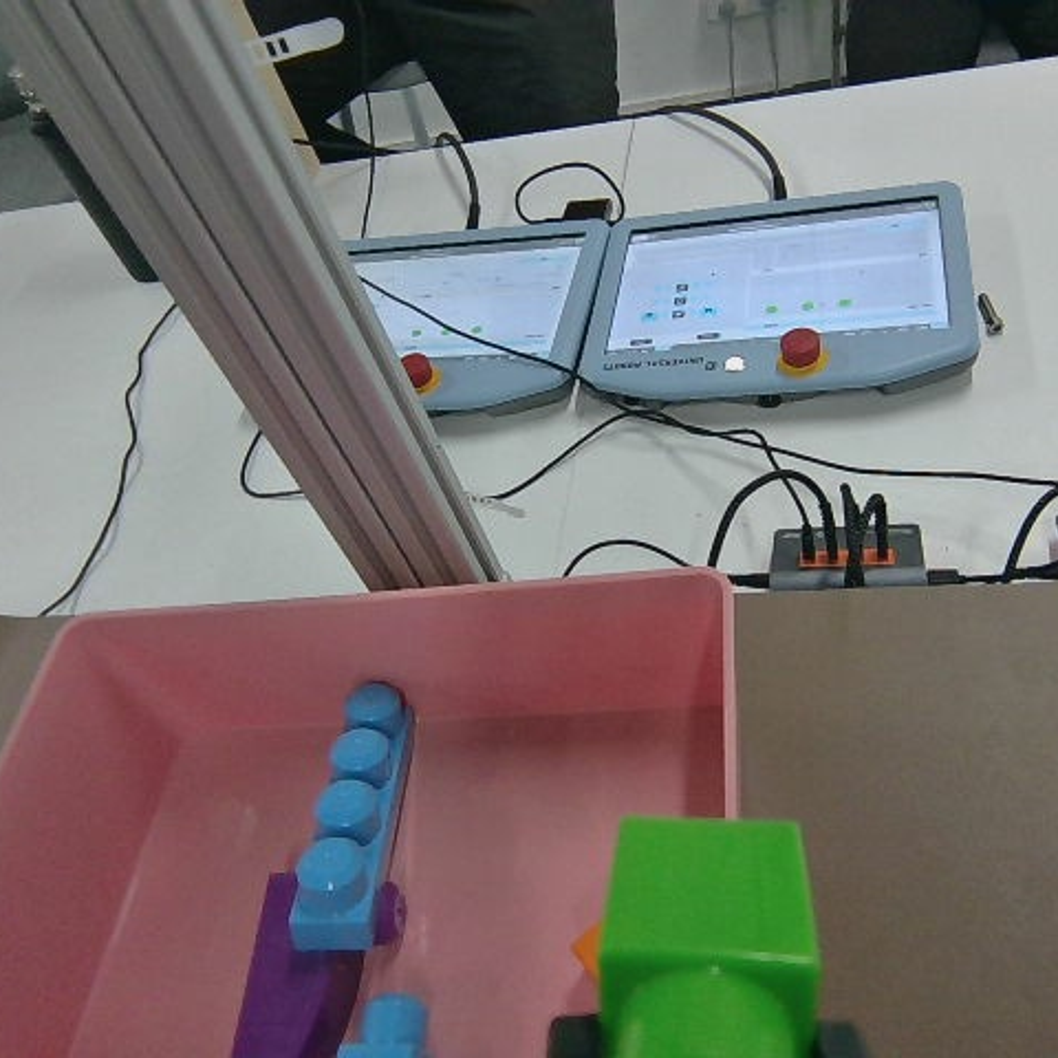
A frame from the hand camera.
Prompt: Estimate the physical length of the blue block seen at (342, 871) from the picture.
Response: 0.124 metres

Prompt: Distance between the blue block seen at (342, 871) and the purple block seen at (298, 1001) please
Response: 0.059 metres

